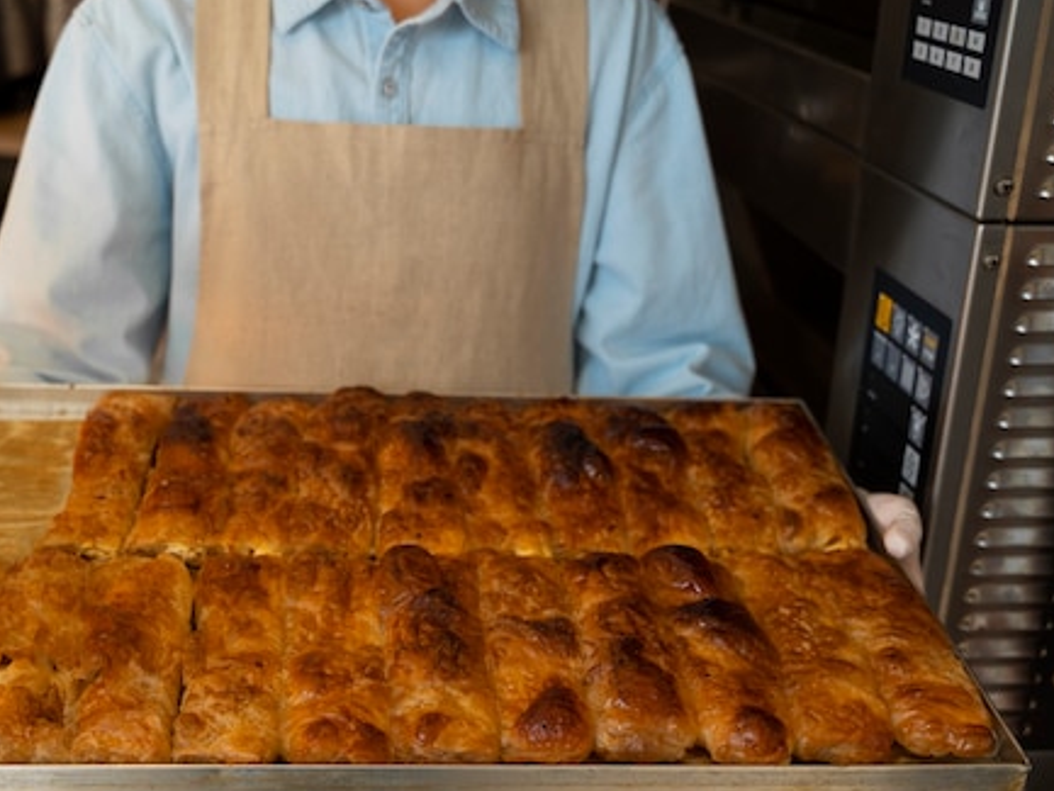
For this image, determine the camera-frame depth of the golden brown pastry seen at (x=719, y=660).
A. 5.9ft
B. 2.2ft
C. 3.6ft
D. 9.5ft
C. 3.6ft
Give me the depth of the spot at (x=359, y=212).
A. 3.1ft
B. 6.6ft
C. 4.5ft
C. 4.5ft
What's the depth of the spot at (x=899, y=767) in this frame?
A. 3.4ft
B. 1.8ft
A. 3.4ft
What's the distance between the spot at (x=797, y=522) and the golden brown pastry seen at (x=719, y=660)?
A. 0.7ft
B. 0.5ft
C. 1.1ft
B. 0.5ft
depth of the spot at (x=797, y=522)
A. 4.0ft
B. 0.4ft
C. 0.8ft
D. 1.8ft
A. 4.0ft
